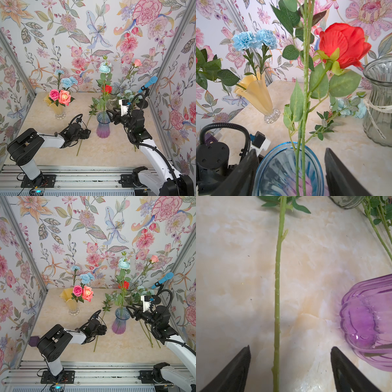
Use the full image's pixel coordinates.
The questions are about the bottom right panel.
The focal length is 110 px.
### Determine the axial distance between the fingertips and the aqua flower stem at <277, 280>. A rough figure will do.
approx. 6 cm

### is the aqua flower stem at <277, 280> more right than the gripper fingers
no

